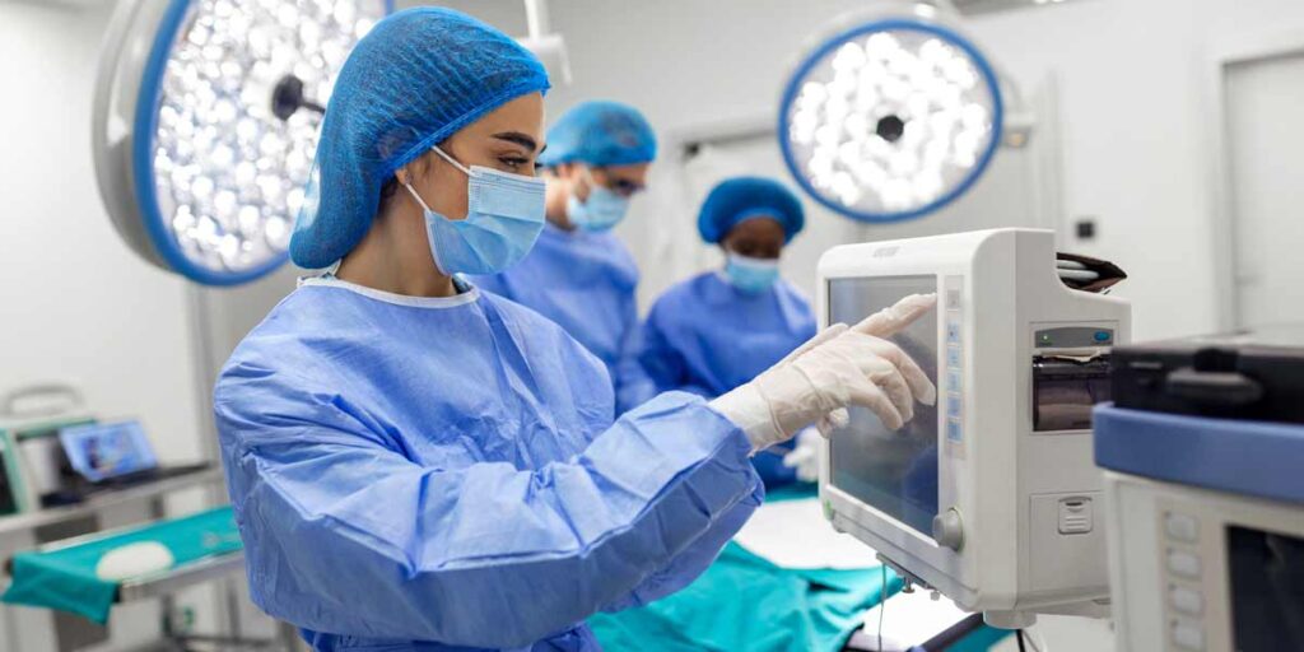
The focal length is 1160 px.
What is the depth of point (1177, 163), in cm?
279.0
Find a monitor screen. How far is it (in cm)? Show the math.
Location: (865, 437)
Edges: (883, 278), (897, 518)
Apparent span = √((897 − 883)² + (518 − 278)²) = 240 px
True span ≈ 23.5 cm
Depth = focal length × true span ÷ apparent span = 1160 × 23.5 ÷ 240 = 113.6 cm
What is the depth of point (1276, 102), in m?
2.698
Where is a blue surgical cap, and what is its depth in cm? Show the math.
Location: (401, 115)
Edges: (289, 256), (483, 23)
Apparent span = √((483 − 289)² + (256 − 23)²) = 303 px
True span ≈ 28.9 cm
Depth = focal length × true span ÷ apparent span = 1160 × 28.9 ÷ 303 = 110.6 cm
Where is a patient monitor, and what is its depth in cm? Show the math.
Location: (983, 425)
Edges: (956, 233), (1007, 625)
Apparent span = √((1007 − 956)² + (625 − 233)²) = 395 px
True span ≈ 33.5 cm
Depth = focal length × true span ÷ apparent span = 1160 × 33.5 ÷ 395 = 98.4 cm
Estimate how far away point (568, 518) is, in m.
0.909
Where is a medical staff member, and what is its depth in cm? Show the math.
Location: (587, 240)
Edges: (590, 102), (618, 413)
Apparent span = √((618 − 590)² + (413 − 102)²) = 312 px
True span ≈ 57.4 cm
Depth = focal length × true span ÷ apparent span = 1160 × 57.4 ÷ 312 = 213.4 cm
